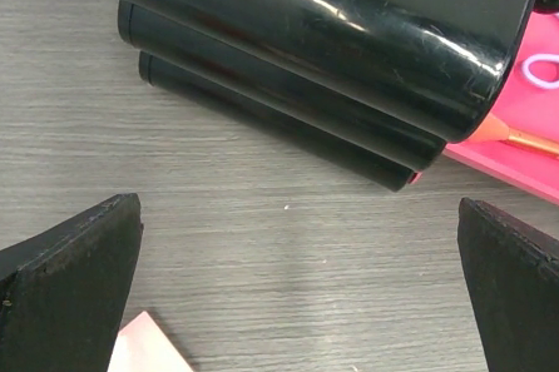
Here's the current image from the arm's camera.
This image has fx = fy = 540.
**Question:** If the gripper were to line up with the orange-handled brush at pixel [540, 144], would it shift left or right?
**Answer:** right

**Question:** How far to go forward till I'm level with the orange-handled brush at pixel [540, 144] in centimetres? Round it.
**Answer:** 13

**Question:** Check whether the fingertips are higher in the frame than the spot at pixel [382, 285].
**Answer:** yes

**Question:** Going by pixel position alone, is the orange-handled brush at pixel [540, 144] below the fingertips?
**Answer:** no

